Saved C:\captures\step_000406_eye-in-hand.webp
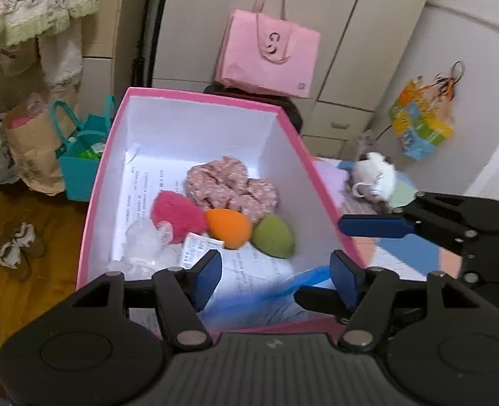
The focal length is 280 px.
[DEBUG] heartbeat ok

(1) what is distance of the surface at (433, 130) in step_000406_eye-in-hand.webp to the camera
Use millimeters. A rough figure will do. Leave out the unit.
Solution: 822
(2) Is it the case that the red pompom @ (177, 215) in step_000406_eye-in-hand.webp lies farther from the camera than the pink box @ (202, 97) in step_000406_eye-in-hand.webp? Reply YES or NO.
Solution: NO
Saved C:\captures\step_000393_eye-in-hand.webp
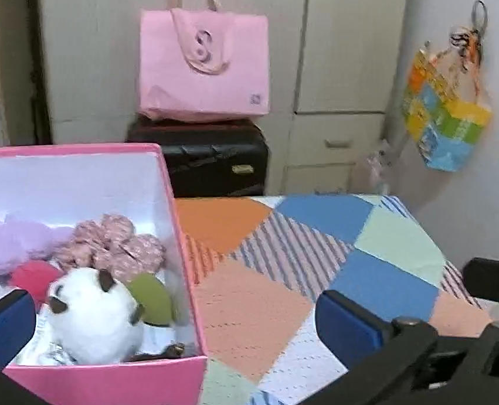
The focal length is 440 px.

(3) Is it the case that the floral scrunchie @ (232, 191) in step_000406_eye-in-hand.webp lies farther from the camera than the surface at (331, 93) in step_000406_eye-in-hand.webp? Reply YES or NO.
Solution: NO
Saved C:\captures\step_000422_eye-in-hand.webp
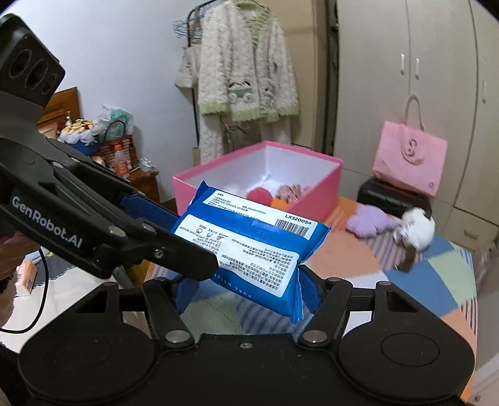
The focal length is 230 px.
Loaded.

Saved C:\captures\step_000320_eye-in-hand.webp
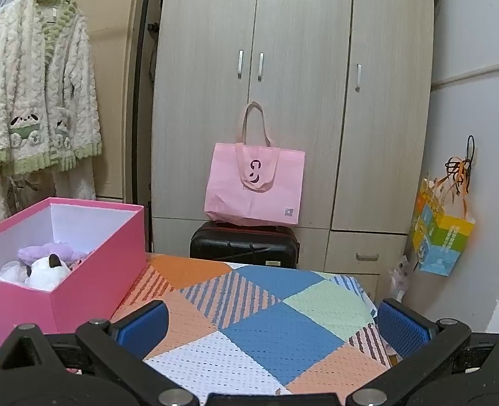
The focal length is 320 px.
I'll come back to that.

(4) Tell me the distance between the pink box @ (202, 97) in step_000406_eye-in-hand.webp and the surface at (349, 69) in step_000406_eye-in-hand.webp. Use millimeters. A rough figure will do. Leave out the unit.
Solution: 969
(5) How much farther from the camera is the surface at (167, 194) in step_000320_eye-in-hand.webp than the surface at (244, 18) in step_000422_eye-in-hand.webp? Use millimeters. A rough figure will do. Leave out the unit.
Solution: 426
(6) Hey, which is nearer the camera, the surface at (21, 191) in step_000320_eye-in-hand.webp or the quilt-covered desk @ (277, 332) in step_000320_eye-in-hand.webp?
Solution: quilt-covered desk @ (277, 332) in step_000320_eye-in-hand.webp
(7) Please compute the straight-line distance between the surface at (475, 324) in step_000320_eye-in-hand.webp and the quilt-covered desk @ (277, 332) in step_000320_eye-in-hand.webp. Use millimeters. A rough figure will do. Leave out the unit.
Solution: 648
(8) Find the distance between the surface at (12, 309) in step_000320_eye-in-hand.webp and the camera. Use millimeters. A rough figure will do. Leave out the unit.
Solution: 264
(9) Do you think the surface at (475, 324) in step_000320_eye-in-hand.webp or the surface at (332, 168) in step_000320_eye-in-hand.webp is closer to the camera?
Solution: surface at (475, 324) in step_000320_eye-in-hand.webp
